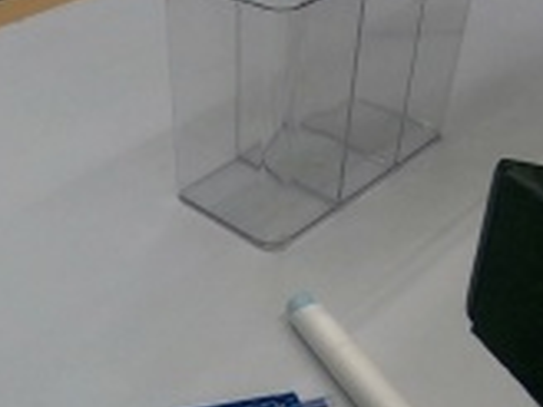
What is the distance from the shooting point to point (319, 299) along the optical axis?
27.8 centimetres

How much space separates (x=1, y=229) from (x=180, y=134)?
91mm

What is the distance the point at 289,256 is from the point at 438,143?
11.3 cm

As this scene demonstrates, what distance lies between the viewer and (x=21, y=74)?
1.410 ft

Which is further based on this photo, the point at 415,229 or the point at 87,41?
the point at 87,41

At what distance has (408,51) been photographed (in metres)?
0.307

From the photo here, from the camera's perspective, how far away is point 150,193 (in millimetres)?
330

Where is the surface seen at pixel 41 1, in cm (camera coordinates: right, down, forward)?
(-18.9, -16.7, 57.2)

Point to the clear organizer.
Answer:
(326, 81)

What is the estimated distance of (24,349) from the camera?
0.821 ft

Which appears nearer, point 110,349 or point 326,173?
point 110,349

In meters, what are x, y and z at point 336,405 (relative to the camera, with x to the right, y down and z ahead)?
(0.020, 0.065, 0.239)

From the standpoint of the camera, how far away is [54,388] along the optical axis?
23.7 cm

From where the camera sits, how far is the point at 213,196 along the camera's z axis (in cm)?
30.8

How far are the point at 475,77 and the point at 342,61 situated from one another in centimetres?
17.5

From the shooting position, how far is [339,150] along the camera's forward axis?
0.985 feet

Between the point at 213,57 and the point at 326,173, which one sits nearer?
the point at 213,57

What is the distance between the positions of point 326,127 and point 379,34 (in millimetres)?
39
